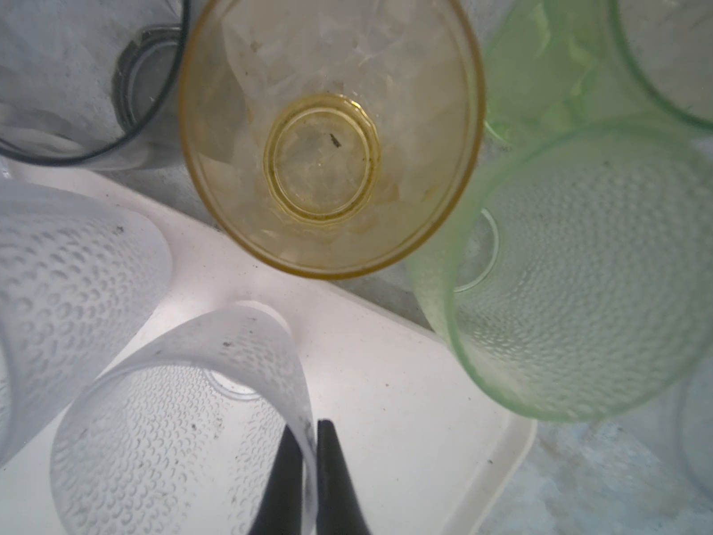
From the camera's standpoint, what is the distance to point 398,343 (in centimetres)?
16.7

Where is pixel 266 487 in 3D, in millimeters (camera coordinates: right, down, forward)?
(-21, 47, 66)

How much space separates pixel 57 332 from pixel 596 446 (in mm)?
263

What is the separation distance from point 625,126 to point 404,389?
13.7cm

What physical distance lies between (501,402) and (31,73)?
0.232 meters

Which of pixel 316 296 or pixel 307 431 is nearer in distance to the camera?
pixel 307 431

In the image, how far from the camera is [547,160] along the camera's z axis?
3.12 inches

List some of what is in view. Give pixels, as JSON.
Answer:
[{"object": "yellow-green glass", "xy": [588, 277]}, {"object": "smoky grey glass", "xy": [41, 78]}, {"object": "amber glass", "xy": [329, 138]}]

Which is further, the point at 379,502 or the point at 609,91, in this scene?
the point at 379,502

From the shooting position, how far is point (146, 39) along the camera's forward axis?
0.126 m

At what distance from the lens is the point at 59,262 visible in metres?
0.066

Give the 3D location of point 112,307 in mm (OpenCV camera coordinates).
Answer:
(-79, 12, 86)

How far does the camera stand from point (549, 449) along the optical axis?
19.6 cm

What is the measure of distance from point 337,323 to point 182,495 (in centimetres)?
9.3

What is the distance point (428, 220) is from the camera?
3.18 inches

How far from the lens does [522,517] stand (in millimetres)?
203

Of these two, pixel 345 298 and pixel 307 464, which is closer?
pixel 307 464

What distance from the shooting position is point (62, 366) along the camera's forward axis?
0.064m
